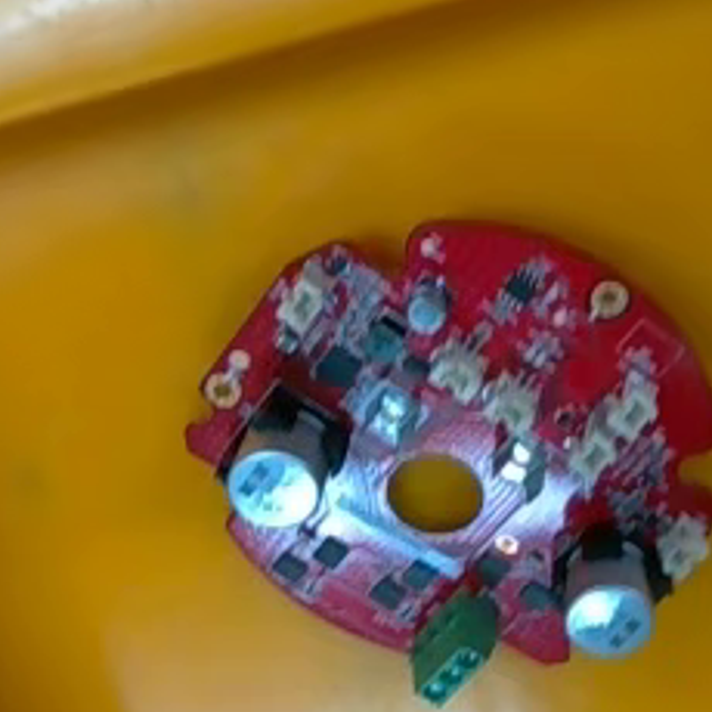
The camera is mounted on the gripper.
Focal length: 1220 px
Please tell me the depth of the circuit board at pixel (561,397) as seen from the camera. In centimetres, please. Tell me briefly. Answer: Along the camera's viewing axis, the circuit board at pixel (561,397) is 21.1 cm out.
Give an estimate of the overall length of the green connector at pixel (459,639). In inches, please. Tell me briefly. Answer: At full length, the green connector at pixel (459,639) measures close to 0.8 in.
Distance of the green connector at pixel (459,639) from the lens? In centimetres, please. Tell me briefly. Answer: The camera is separated from the green connector at pixel (459,639) by 22.3 cm.
